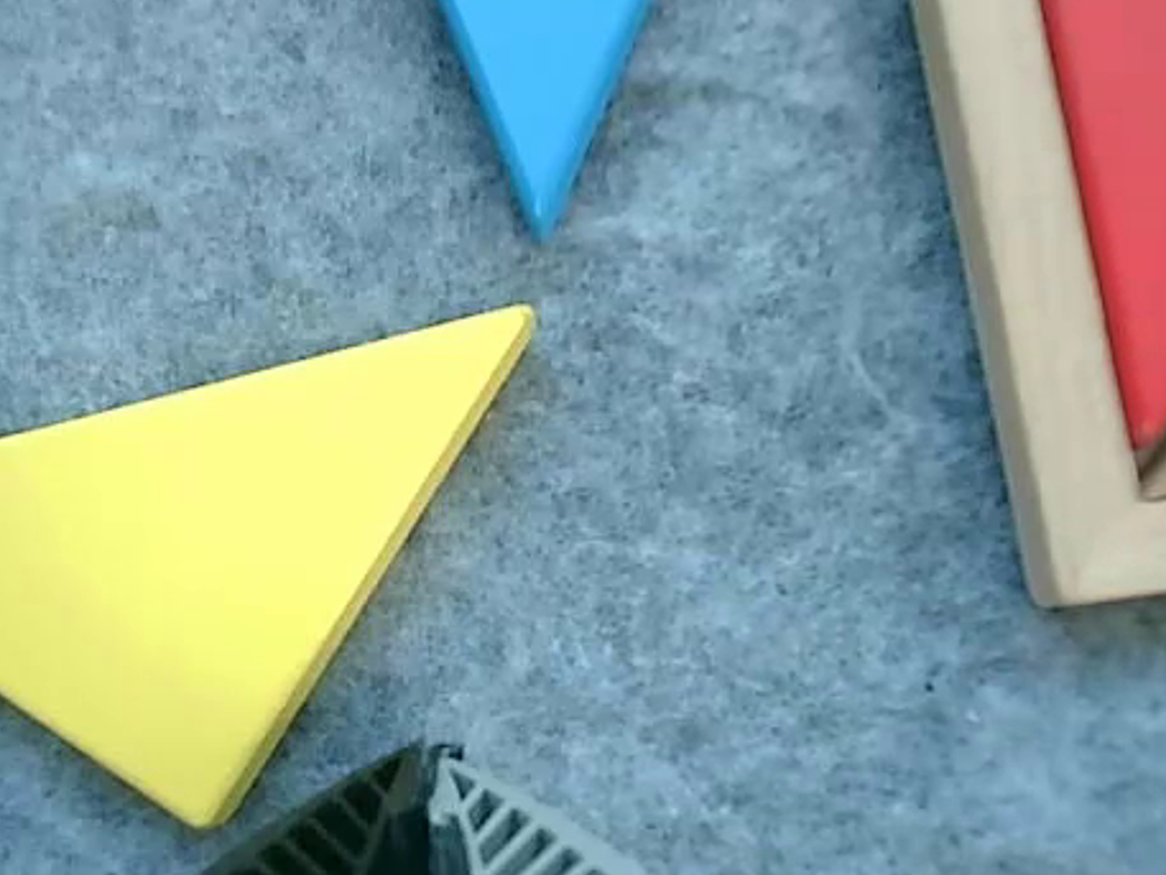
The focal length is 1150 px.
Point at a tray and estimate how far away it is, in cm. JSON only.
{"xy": [1006, 327], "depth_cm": 11.7}
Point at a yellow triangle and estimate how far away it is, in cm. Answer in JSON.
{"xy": [167, 567], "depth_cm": 12.5}
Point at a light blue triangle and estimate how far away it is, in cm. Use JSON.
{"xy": [544, 70], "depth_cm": 12.4}
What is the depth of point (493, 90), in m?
0.124
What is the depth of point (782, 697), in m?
0.125
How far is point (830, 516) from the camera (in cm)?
12.6
